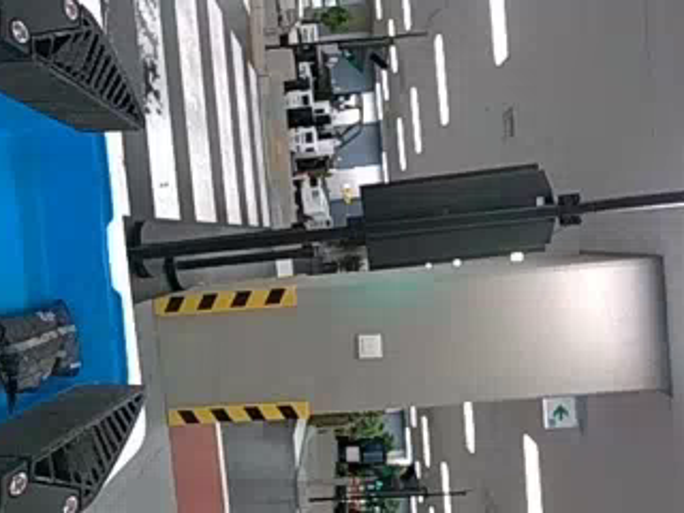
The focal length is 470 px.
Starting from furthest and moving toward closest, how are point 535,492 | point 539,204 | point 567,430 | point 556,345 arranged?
point 535,492
point 567,430
point 556,345
point 539,204

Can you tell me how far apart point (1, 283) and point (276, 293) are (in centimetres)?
208.4

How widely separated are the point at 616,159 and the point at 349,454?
711.2 cm

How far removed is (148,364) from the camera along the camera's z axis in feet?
7.739

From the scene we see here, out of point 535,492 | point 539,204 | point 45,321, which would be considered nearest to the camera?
point 45,321

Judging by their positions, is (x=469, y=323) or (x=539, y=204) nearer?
(x=539, y=204)

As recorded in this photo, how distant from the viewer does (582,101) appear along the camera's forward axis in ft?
10.271

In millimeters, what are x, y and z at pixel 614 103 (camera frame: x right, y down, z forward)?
(1576, -889, 2774)

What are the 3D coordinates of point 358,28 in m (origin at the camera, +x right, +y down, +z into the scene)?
(0.321, -4.774, 9.698)

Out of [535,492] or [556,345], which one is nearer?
[556,345]

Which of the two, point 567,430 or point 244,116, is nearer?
point 567,430

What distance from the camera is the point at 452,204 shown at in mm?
1779

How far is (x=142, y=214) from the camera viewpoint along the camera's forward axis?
247.5 cm

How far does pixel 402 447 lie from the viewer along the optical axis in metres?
9.515

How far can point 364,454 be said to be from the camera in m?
8.378

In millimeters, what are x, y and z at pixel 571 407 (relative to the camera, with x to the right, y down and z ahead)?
(1716, 1132, 3579)

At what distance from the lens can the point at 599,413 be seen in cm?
322.6

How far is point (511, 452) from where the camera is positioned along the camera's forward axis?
506.7 centimetres

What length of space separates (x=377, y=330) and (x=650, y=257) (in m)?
1.491

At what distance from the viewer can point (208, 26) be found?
13.152 ft

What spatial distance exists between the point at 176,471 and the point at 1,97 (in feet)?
8.970

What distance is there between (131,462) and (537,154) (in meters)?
3.634

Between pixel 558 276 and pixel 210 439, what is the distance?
7.126 ft
